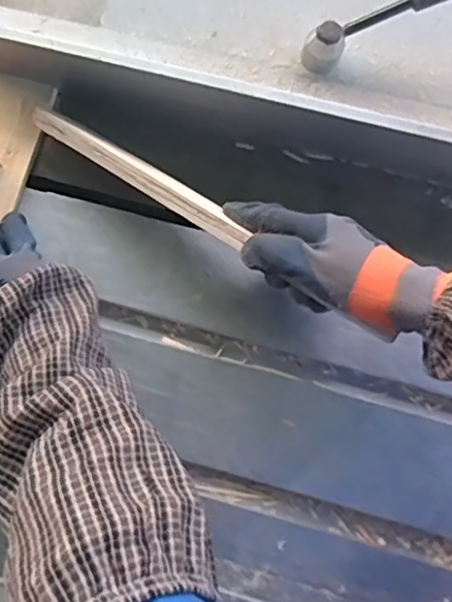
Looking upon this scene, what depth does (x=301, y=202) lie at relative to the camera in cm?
58.1

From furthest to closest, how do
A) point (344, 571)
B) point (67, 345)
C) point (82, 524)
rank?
point (344, 571), point (67, 345), point (82, 524)

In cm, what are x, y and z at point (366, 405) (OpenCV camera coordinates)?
(11.5, 8.6, 55.0)

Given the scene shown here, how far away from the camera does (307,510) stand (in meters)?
0.528

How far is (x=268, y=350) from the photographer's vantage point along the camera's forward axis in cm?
54.8

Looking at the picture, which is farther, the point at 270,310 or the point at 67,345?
the point at 270,310

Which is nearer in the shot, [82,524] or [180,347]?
[82,524]

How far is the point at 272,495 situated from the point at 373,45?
39.2 cm

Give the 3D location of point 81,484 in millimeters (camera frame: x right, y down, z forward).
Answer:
(-79, 99, 342)

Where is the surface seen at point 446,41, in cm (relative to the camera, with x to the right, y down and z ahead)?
(19.3, -22.9, 55.2)

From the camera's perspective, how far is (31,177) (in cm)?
54.9

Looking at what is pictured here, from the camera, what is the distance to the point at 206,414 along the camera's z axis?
1.733 ft

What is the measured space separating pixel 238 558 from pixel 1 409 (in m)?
0.228

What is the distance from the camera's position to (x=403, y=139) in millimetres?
515

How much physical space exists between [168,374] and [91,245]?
0.431ft

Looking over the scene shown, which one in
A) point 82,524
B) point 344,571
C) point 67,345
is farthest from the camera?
point 344,571

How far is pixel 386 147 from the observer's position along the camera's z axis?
1.765 feet

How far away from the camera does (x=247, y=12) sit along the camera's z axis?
54.4 cm

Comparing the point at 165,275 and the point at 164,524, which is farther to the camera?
the point at 165,275

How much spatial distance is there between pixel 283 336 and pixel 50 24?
0.349 m

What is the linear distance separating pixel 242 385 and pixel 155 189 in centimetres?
17.9

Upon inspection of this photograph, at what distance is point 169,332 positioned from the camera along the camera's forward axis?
0.546 metres

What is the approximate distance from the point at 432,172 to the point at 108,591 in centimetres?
43.6
